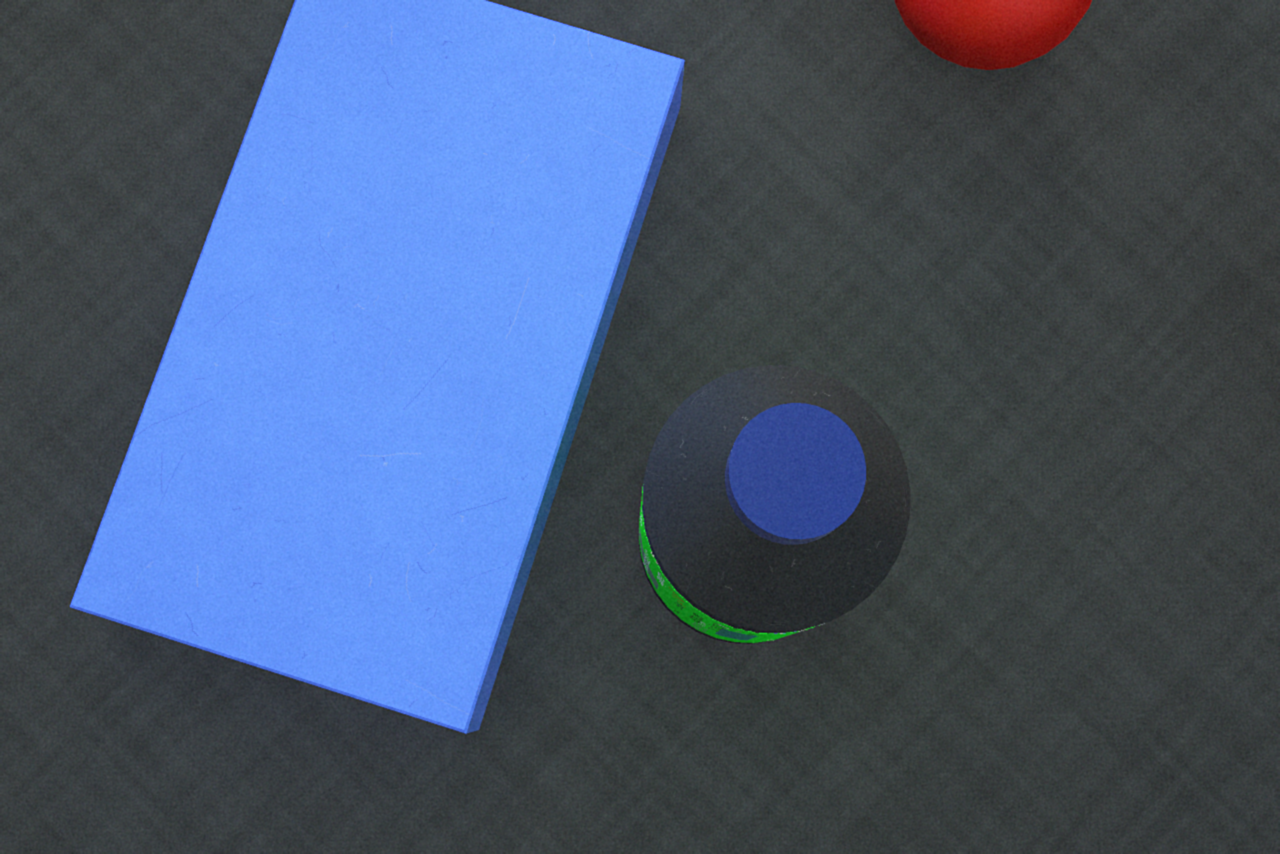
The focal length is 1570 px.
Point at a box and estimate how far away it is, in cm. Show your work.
Location: (387, 349)
Edge pixels: (193, 274), (584, 400)
Size in pixels = sqrt((584 - 193)^2 + (400 - 274)^2) = 411 px
True size ≈ 12.1 cm
Distance = focal length * true size / size in pixels = 1570 * 12.1 / 411 = 46.2 cm
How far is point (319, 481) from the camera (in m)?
0.452
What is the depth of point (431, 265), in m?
0.463
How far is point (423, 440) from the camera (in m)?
0.455
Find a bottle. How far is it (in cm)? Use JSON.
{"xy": [771, 504], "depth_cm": 34.0}
